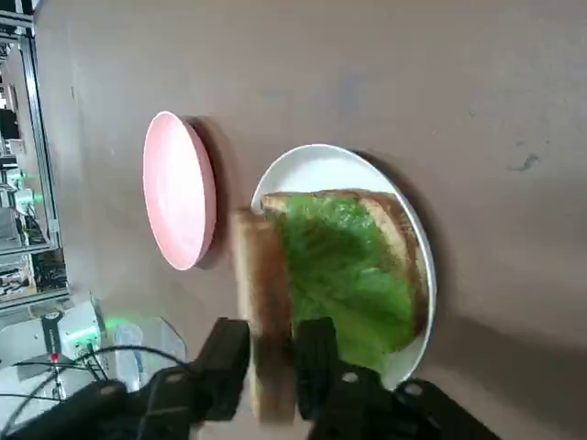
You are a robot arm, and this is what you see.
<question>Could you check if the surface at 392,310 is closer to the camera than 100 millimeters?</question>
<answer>No.</answer>
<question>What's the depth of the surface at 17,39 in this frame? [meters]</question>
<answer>1.818 meters from the camera.</answer>
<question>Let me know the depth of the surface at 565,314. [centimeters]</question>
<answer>Maybe 16.2 centimeters.</answer>
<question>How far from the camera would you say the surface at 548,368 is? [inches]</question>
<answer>That's 6.7 inches.</answer>
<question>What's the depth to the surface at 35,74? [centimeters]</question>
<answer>Maybe 181.5 centimeters.</answer>
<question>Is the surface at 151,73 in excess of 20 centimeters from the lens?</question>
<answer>Yes.</answer>
